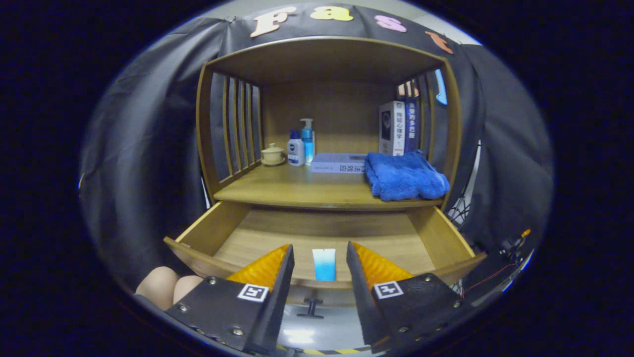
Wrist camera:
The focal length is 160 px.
1. From the camera's viewpoint, is the spot at pixel column 311, row 264 closer in than the countertop located at column 277, row 186?
Yes
2. Would the spot at pixel column 447, row 239 be more than 0.6 m from the camera in this shot?
No
3. distance camera the spot at pixel column 297, row 132
Use m.
The spot at pixel column 297, row 132 sits about 0.514 m away.
4. Identify the one closer to the camera: the spot at pixel column 331, row 201 or the spot at pixel column 282, row 276.
The spot at pixel column 282, row 276 is the nearer one.
5. Find the distance between the countertop located at column 277, row 186 and the spot at pixel column 447, row 239. Use m.
The distance is about 0.408 m.
6. Camera distance of the spot at pixel column 408, row 211? Use m.
0.431 m, roughly.
7. how far between the spot at pixel column 311, row 264 and the spot at pixel column 297, row 132
Use m.
The distance is about 0.450 m.
8. What's the distance to the spot at pixel column 405, row 132 from the camera position? Use m.
Estimated at 0.401 m.
